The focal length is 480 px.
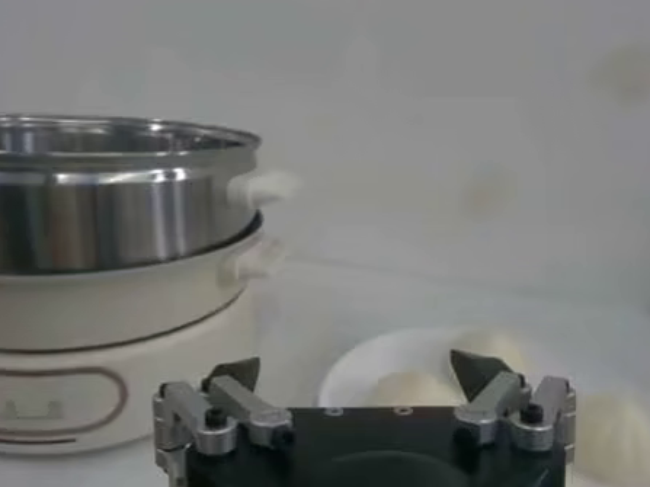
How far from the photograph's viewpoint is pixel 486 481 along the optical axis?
131 millimetres

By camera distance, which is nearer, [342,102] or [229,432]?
[229,432]

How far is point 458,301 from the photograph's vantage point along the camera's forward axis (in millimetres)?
701

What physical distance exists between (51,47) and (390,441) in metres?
0.905

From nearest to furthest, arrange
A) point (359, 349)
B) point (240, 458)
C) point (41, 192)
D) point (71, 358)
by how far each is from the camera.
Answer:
point (240, 458) < point (41, 192) < point (71, 358) < point (359, 349)

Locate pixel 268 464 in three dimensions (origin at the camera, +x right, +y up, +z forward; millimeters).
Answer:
(-17, -65, 139)

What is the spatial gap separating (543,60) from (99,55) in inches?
26.75

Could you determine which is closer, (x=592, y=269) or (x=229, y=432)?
(x=229, y=432)

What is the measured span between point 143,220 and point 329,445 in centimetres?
21.8

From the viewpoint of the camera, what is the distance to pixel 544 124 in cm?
63.2

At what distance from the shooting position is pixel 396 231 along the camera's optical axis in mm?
719

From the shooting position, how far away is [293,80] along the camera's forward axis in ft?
2.323

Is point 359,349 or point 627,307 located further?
point 627,307

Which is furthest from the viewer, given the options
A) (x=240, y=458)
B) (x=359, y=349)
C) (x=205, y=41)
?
(x=205, y=41)

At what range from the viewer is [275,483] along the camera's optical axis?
0.131 metres

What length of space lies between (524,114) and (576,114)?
0.213 ft

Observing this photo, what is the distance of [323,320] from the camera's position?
603 mm

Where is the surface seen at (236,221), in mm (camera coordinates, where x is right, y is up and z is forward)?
(-69, 17, 374)

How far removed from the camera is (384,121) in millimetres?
684

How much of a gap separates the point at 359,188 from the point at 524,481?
604 mm

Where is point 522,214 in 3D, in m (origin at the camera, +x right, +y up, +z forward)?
(0.278, 0.041, 0.668)

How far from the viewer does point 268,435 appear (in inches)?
5.70

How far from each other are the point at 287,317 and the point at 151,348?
0.875ft
